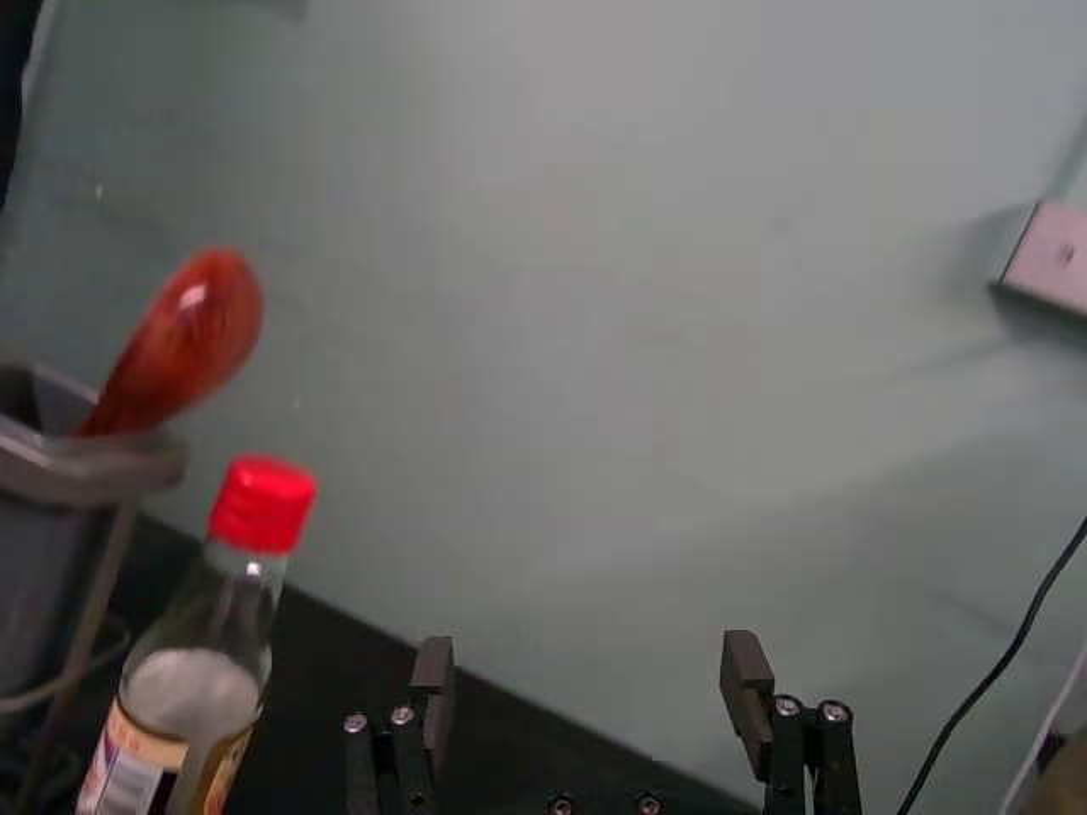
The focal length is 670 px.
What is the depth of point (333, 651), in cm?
43.2
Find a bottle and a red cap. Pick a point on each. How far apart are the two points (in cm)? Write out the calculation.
Bottle: at (194, 678), depth ~ 21.4 cm
Red cap: at (265, 496), depth ~ 20.8 cm
Offset in the image plane ~ 6.5 cm
Depth offset = 21.4 - 20.8 = 0.6 cm
Straight-line distance = sqrt(offset in the image plane**2 + depth offset**2) = sqrt(6.5**2 + 0.6**2) = 6.5 cm
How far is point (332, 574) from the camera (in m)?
0.797
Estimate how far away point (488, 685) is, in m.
0.466
